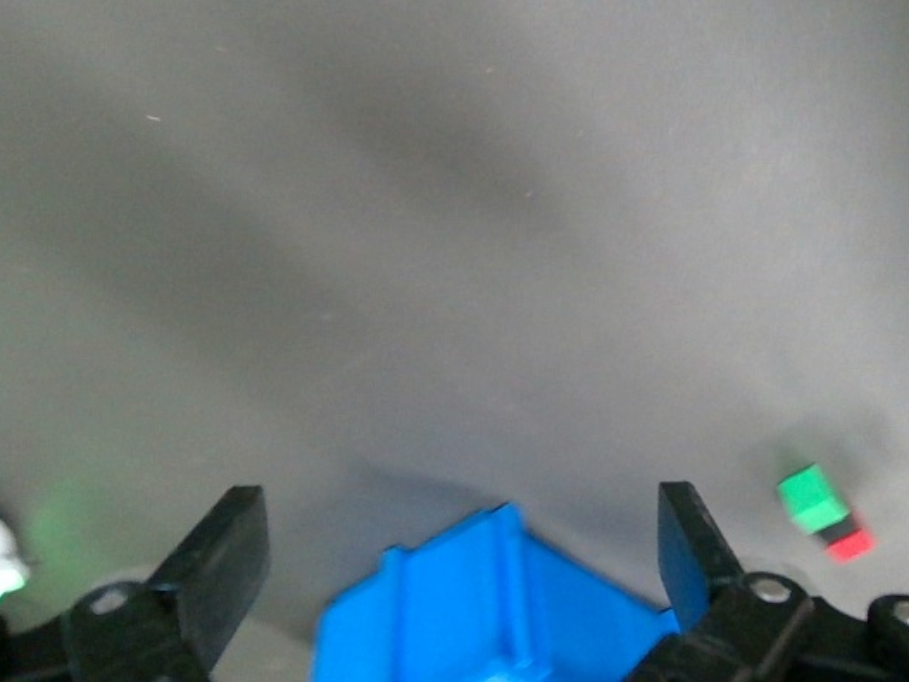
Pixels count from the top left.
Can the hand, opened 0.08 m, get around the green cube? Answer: Yes.
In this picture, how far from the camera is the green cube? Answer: 0.562 m.
